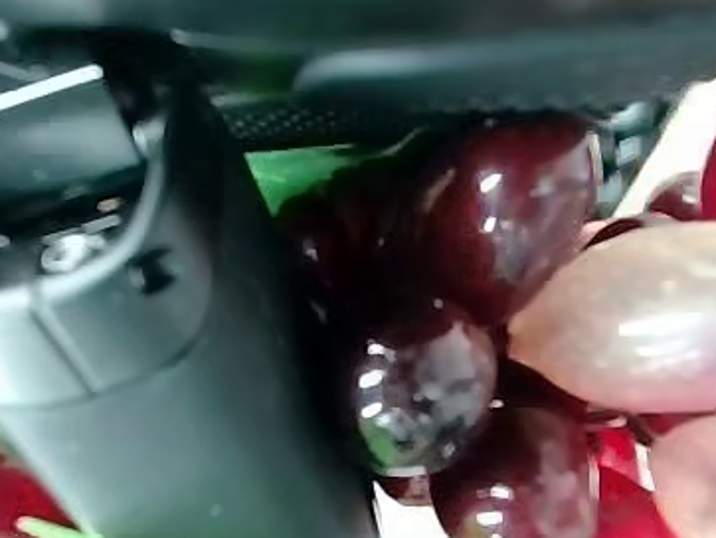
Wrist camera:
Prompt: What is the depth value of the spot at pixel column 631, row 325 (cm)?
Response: approx. 7.2 cm

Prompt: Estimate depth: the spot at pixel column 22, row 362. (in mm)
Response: approx. 50 mm

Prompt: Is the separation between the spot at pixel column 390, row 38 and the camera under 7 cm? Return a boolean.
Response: true

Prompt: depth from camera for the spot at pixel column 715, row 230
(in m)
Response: approx. 0.074 m

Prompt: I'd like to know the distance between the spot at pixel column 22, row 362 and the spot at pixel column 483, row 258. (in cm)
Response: approx. 4.8 cm

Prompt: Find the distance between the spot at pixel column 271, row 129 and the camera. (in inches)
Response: approx. 2.8 in

